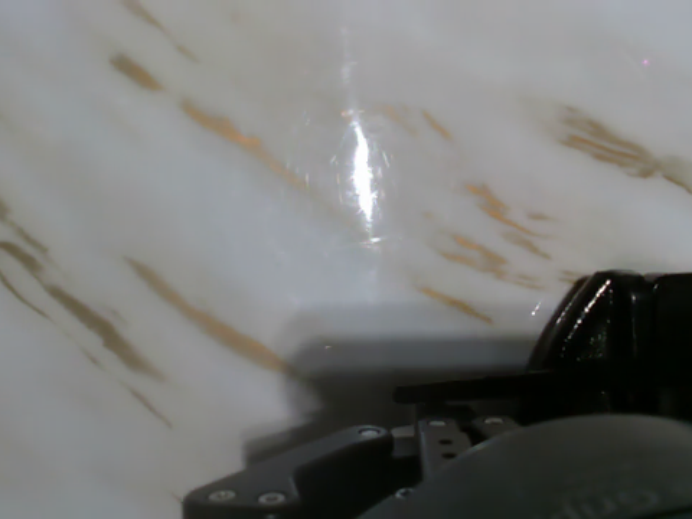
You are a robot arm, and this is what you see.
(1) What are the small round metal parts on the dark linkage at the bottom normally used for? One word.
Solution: Fastening
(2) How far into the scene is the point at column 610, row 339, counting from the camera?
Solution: About 0.21 meters.
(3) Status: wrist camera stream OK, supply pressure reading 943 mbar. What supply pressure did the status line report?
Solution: The reported supply pressure is 943 mbar.
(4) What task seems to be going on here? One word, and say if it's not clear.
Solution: Unclear
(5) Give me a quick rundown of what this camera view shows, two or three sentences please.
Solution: A pale, glossy marble-look surface with brown and tan streaks fills most of the view, with a bright light reflection near the upper middle. Dark gripper hardware with visible screws comes in from the bottom right and casts a soft shadow. No separate item is clearly seen on the surface.
